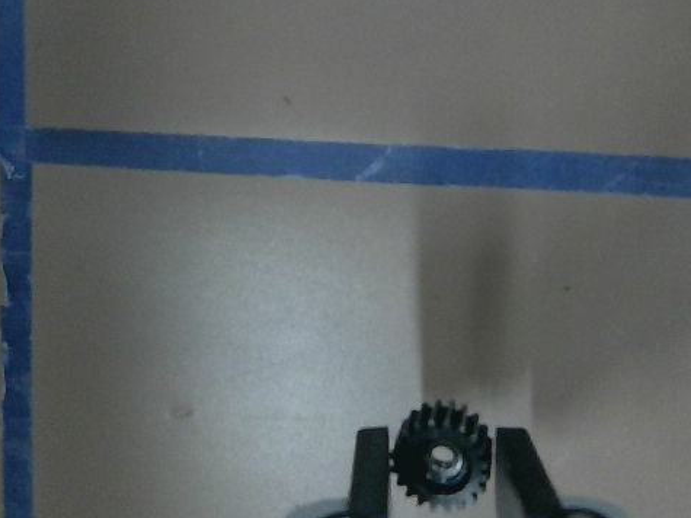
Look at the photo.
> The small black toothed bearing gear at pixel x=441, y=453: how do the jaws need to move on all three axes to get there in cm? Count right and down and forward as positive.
[+0.0, -0.3, +0.2]
